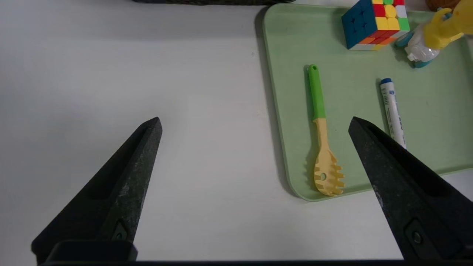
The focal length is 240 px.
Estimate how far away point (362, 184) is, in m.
0.324
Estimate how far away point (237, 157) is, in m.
0.290
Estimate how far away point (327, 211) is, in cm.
30.7
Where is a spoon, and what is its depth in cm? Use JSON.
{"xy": [321, 133], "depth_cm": 30.6}
